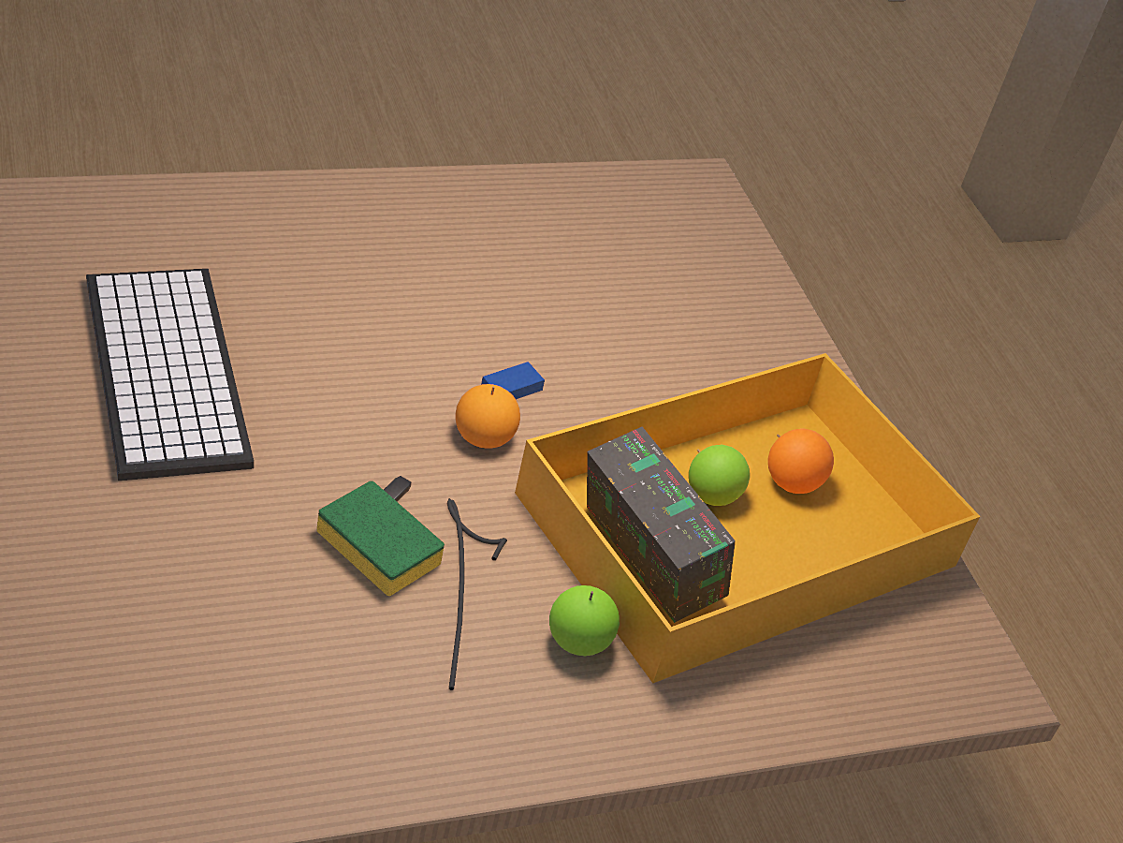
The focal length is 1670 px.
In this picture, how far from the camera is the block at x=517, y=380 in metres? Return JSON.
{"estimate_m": 1.79}
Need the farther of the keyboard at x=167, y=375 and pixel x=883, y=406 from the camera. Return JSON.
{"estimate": "pixel x=883, y=406"}
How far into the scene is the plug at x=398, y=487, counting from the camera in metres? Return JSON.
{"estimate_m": 1.66}
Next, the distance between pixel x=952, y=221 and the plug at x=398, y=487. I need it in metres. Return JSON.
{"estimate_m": 1.96}
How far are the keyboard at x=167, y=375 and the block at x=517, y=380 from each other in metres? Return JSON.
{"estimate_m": 0.36}
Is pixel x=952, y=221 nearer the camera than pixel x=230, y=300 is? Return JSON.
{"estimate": false}
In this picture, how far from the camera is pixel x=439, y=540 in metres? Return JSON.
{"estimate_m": 1.58}
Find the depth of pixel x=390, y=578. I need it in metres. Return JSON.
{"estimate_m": 1.54}
